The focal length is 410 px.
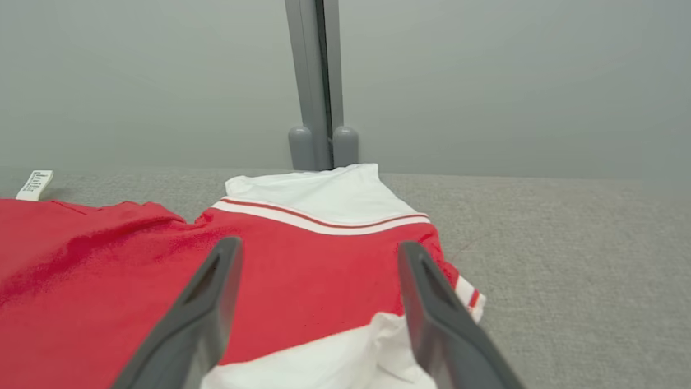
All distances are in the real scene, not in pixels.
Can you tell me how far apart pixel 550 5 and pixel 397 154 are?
26.3 centimetres

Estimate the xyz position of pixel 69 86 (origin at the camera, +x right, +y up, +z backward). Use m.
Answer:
(-0.438, 0.172, -0.622)

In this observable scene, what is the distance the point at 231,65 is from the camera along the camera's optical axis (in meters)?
0.565

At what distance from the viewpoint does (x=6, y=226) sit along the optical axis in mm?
297

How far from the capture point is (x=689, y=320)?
0.220m

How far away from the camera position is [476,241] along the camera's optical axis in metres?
0.271

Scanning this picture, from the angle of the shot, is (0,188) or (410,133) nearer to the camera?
(0,188)

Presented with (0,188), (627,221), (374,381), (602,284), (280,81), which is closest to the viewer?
(374,381)

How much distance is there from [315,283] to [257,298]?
36 millimetres

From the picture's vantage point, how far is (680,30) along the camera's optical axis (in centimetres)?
46.2

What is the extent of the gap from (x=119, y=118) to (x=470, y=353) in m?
0.716

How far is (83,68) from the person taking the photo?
1.957 feet

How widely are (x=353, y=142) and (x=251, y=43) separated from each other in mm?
198

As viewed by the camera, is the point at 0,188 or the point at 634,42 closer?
the point at 0,188

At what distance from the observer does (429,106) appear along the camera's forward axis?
1.865 ft

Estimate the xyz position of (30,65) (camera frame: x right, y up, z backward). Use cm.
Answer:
(-49.0, 20.2, -60.4)

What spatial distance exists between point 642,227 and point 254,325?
266 millimetres

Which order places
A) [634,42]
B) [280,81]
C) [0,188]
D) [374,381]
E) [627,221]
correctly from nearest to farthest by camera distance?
[374,381]
[627,221]
[0,188]
[634,42]
[280,81]

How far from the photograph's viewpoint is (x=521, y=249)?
10.40 inches

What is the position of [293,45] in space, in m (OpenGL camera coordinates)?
(-0.069, 0.194, -0.539)

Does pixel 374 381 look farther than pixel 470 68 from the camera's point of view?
No

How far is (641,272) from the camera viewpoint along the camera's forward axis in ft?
0.811

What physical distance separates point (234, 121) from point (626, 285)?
540 mm
